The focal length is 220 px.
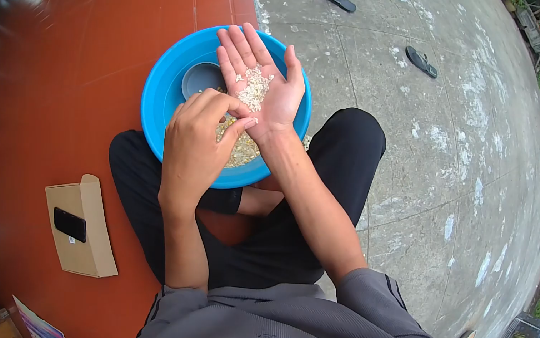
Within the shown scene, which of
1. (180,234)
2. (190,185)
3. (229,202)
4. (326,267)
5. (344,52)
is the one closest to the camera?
(190,185)

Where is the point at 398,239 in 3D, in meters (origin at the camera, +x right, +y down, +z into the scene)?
(0.664, 0.361, 0.949)

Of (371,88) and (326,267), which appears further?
(371,88)

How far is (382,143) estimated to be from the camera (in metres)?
0.38

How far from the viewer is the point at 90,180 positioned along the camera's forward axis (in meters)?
0.49

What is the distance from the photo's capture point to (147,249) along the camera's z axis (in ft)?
1.46

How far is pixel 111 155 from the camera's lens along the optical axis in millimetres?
424

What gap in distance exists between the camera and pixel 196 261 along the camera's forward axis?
0.33 m

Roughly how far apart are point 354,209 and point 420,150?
2.908ft

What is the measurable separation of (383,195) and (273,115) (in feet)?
2.81

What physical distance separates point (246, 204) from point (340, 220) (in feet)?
0.85

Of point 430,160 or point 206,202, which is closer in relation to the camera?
point 206,202

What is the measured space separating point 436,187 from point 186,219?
1276mm

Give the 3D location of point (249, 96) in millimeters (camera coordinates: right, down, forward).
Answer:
(-28, -103, 300)

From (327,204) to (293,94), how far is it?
17.0 centimetres

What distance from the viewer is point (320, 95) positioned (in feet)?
2.95

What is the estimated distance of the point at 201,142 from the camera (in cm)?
22.8

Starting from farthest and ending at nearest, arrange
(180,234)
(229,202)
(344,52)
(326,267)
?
(344,52)
(229,202)
(326,267)
(180,234)

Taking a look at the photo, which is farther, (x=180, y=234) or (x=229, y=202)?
(x=229, y=202)

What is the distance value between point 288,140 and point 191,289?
0.31 meters

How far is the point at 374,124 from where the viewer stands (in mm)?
371

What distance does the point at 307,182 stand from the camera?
1.035 ft

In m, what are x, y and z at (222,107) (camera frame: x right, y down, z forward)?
(-0.053, -0.070, 0.238)
